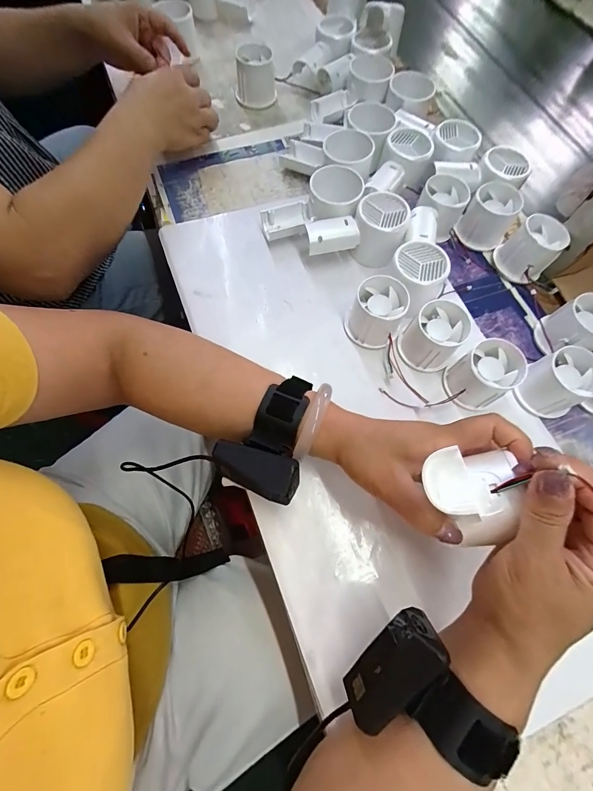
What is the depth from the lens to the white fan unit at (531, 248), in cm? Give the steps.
Edge pixels: (559, 221), (503, 277)
Actual size across the line of sight ≈ 8.9 cm
Apparent size = √((559 - 503)² + (277 - 221)²) = 79 px
Focal length ≈ 340 px
Distance from the camera = focal length × actual size / apparent size = 340 × 8.9 / 79 = 38.3 cm
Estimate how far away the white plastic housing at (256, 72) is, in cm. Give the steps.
Edge pixels: (256, 43), (256, 110)
Actual size across the line of sight ≈ 9.3 cm
Apparent size = 110 - 43 = 67 px
Distance from the camera = focal length × actual size / apparent size = 340 × 9.3 / 67 = 47.2 cm
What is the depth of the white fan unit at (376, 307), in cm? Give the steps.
Edge pixels: (394, 277), (360, 346)
Actual size across the line of sight ≈ 7.8 cm
Apparent size = √((394 - 360)² + (346 - 277)²) = 77 px
Distance from the camera = focal length × actual size / apparent size = 340 × 7.8 / 77 = 34.4 cm
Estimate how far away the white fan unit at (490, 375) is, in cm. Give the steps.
Edge pixels: (455, 404), (521, 352)
Actual size across the line of sight ≈ 8.1 cm
Apparent size = √((521 - 455)² + (404 - 352)²) = 84 px
Distance from the camera = focal length × actual size / apparent size = 340 × 8.1 / 84 = 32.8 cm
